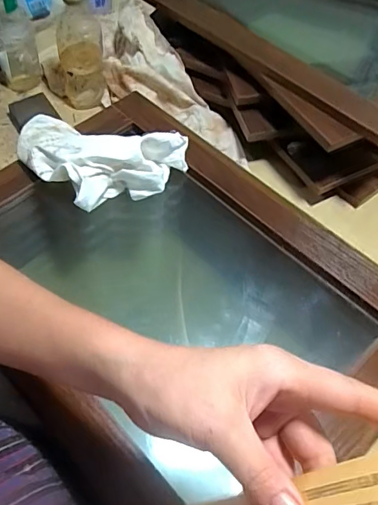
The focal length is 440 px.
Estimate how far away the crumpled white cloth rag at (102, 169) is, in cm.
50.6
